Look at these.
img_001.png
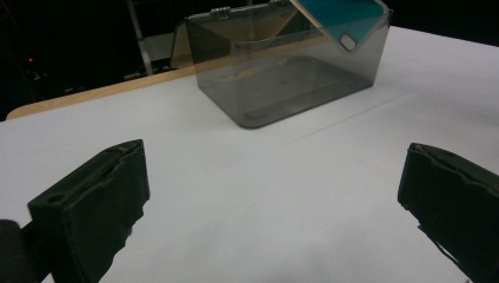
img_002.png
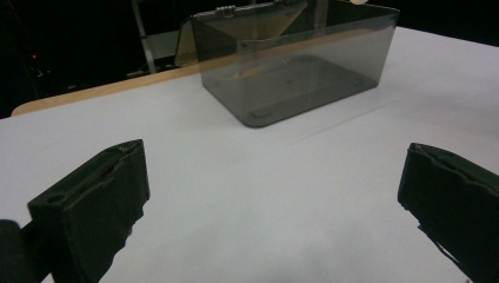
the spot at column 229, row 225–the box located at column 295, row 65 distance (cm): 17.6
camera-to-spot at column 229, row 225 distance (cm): 19.4
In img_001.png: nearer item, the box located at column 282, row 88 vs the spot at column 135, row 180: spot at column 135, row 180
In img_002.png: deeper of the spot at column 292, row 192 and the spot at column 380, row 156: spot at column 380, row 156
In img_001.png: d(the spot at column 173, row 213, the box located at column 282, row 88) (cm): 17.3
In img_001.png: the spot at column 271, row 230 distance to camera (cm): 19.0
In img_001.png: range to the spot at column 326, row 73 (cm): 30.7
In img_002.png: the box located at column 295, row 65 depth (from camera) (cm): 27.2
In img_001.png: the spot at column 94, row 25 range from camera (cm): 142.2
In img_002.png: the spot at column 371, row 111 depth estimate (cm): 31.8
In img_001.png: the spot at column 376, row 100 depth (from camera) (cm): 33.9
